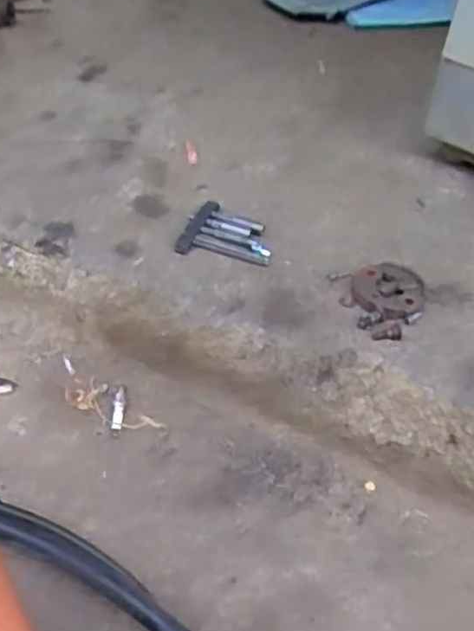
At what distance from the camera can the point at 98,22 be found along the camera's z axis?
1.15 m

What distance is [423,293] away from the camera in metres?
0.69

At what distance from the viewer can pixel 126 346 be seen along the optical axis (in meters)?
0.75

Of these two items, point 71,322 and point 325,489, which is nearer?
point 325,489

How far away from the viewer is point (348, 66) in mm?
1069

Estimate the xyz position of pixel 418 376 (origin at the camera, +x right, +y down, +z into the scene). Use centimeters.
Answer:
(16.5, 5.6, 63.2)

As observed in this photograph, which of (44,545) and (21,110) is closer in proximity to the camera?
(44,545)

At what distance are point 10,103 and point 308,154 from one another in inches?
16.03

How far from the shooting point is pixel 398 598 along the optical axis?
620 millimetres

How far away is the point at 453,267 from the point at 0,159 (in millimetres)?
541

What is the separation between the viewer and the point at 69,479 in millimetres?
682

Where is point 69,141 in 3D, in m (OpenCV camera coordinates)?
(-0.216, -0.225, 0.885)

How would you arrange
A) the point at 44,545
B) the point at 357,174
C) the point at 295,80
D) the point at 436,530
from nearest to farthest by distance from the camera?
the point at 44,545 < the point at 436,530 < the point at 357,174 < the point at 295,80

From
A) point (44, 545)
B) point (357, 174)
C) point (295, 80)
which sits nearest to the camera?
point (44, 545)

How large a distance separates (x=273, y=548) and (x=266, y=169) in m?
0.46

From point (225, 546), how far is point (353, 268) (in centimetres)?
30.6

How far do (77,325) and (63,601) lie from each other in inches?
11.53

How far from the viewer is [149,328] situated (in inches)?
28.30

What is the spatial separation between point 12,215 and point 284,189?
1.042 feet

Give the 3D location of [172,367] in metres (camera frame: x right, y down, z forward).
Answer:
(-0.070, 0.056, 0.735)

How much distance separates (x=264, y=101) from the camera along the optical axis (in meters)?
0.97

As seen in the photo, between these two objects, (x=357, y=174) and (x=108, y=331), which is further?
(x=357, y=174)

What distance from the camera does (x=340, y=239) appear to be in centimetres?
74.7
